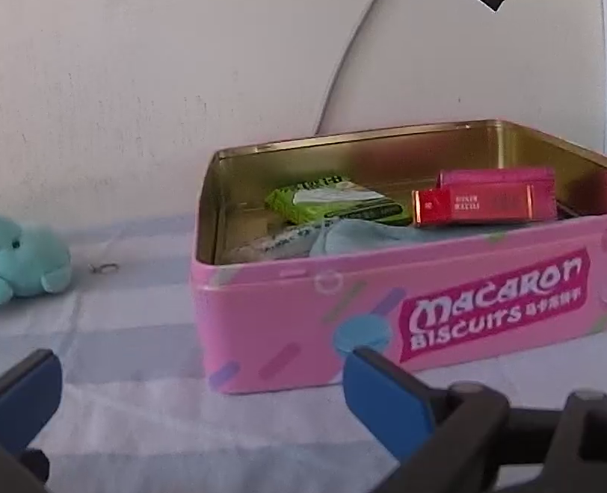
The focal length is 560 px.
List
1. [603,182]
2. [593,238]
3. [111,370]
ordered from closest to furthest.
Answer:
[593,238] < [111,370] < [603,182]

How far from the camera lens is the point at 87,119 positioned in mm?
526

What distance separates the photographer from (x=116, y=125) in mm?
533

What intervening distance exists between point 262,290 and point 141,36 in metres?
0.365

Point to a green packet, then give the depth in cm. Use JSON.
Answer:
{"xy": [333, 199], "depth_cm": 47.3}

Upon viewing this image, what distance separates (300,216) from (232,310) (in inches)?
8.54

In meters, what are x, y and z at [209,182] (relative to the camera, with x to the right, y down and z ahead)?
(-0.073, -0.050, 0.428)

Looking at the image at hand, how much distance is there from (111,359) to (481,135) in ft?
1.366

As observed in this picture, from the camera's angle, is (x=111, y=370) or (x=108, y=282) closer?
(x=111, y=370)

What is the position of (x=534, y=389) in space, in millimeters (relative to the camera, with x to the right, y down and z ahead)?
(117, 70, 255)

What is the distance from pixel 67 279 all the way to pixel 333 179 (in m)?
0.263

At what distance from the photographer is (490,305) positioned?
268 mm

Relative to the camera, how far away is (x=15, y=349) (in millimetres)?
324

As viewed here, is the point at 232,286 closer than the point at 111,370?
Yes

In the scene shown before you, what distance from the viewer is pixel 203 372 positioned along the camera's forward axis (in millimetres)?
295

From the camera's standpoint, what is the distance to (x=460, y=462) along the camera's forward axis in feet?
0.239

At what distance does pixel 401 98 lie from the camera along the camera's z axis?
56.2cm

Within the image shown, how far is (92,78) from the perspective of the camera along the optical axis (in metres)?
0.511

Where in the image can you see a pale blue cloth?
(353, 237)
